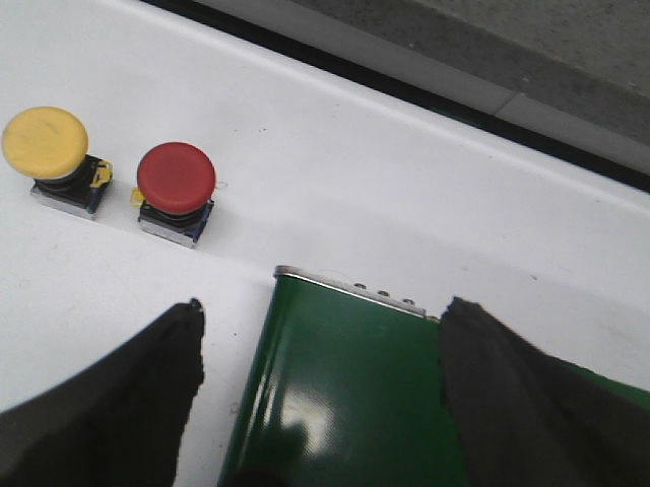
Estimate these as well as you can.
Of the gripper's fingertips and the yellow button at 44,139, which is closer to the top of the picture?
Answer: The yellow button at 44,139
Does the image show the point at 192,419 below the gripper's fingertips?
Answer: Yes
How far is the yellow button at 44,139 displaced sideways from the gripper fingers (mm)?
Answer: Left 133 mm
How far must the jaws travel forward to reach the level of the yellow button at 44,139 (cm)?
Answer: About 14.7 cm
